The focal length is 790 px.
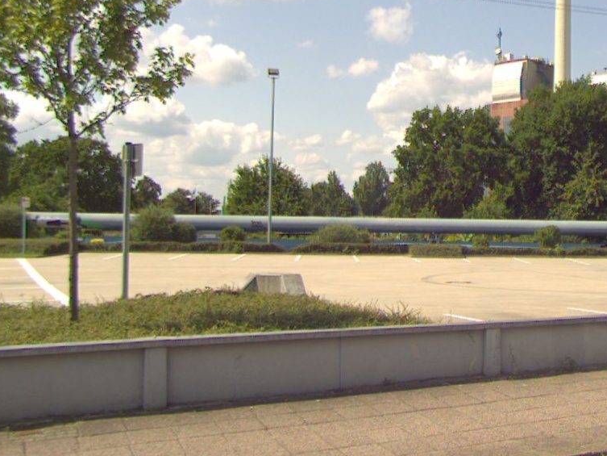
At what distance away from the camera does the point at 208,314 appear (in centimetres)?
635

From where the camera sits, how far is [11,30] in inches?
300

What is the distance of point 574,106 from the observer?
7487 cm

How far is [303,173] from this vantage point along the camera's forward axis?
75041 millimetres

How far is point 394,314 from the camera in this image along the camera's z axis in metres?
6.91

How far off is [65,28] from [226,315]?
293cm

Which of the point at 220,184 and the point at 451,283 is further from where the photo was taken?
the point at 220,184

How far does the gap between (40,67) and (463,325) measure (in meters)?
4.37

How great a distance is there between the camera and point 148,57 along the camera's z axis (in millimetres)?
7459

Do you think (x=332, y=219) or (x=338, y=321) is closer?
(x=338, y=321)

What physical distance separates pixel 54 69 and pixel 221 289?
7.55 feet

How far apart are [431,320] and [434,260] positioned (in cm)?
1604

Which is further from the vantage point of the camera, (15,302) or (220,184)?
(220,184)

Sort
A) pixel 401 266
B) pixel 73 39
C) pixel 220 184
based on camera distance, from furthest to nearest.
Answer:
1. pixel 220 184
2. pixel 401 266
3. pixel 73 39

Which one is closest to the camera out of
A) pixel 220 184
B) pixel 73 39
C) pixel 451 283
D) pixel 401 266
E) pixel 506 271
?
pixel 73 39

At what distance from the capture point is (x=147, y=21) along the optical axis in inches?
299

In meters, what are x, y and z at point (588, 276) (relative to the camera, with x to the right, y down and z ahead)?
(6.44, 1.07, 17.24)

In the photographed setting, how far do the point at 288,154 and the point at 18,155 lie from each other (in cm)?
2949

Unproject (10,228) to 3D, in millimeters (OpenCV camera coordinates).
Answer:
(-11448, 18, 34151)

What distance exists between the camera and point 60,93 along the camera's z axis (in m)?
7.65

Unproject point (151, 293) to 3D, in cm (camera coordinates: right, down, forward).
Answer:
(-133, 56, 753)

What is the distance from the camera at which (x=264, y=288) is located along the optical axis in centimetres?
759

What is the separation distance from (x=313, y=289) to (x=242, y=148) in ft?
213
